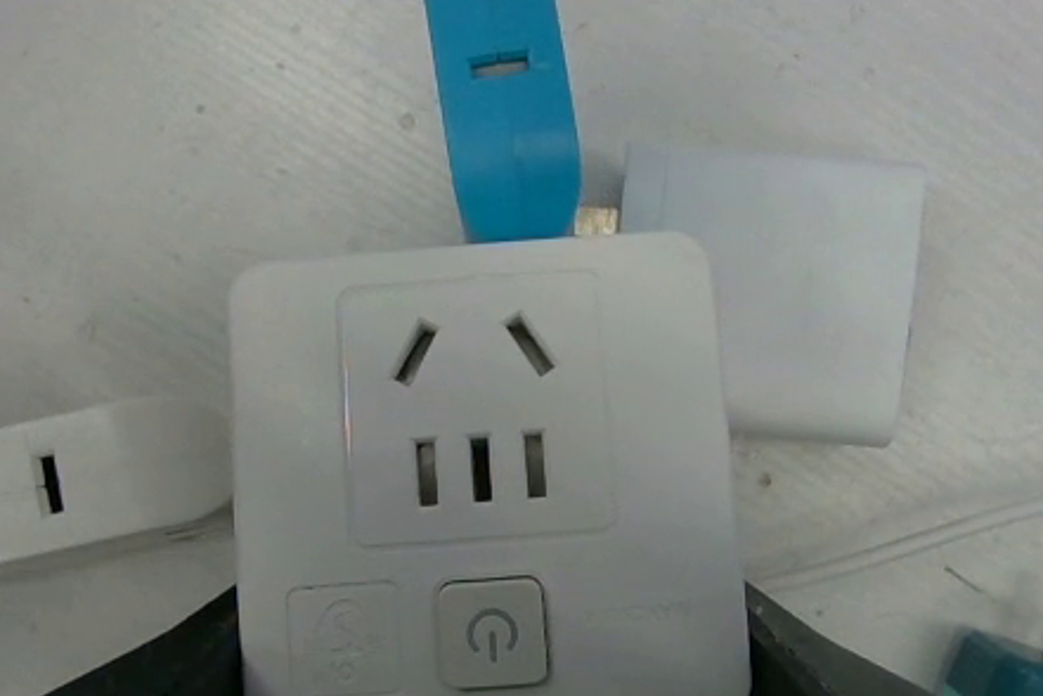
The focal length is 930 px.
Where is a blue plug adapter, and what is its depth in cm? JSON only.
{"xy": [495, 58], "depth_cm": 11.4}
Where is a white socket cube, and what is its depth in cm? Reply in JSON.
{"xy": [478, 484], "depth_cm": 10.7}
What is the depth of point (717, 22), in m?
0.20
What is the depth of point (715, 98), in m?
0.20
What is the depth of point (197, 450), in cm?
11.3
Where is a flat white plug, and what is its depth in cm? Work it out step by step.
Location: (17, 495)
Edges: (11, 427), (40, 556)
Span in pixels = sqrt((40 - 11)^2 + (556 - 427)^2) = 132 px
Actual span: about 1.6 cm
Distance from the camera = focal length * actual span / span in pixels = 930 * 1.6 / 132 = 11.3 cm
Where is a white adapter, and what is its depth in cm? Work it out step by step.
Location: (810, 282)
Edges: (754, 435), (777, 155)
Span in pixels = sqrt((777 - 754)^2 + (435 - 155)^2) = 281 px
Actual span: about 5.4 cm
Distance from the camera = focal length * actual span / span in pixels = 930 * 5.4 / 281 = 17.9 cm
